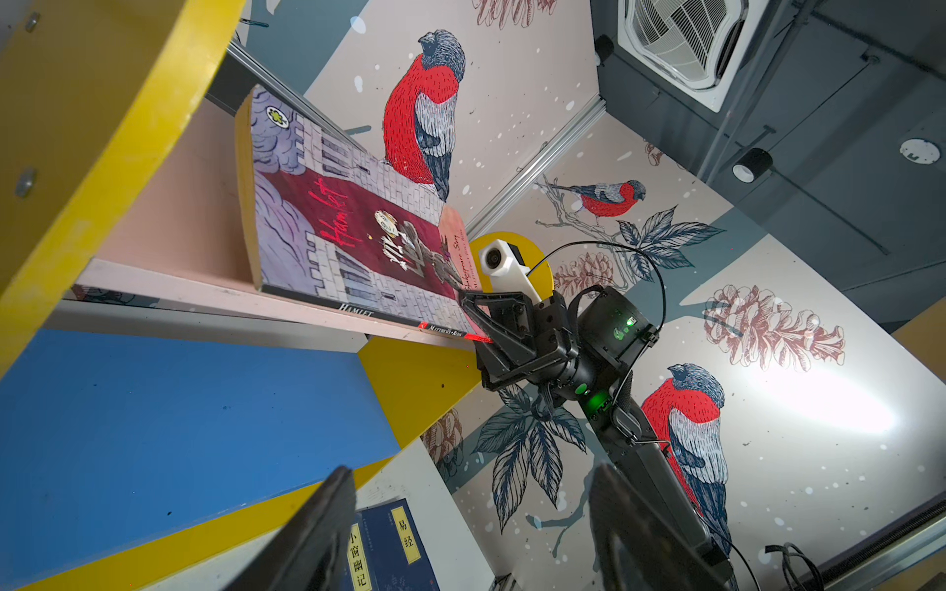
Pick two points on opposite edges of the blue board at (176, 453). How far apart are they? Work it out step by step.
Physical size ≈ 19.9 cm
Edge pixels: (136, 337), (201, 522)
Size in the image = √((201 − 136)² + (522 − 337)²) = 196 px
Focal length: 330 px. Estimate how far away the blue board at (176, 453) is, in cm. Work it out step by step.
Distance from the camera = focal length × physical size ÷ size in the image = 330 × 19.9 ÷ 196 = 33.5 cm
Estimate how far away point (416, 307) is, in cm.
21.6
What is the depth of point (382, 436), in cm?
57.2
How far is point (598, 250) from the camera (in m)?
0.848
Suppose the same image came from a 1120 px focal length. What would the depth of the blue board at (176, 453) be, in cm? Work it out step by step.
Distance from the camera = focal length × physical size ÷ size in the image = 1120 × 19.9 ÷ 196 = 113.7 cm
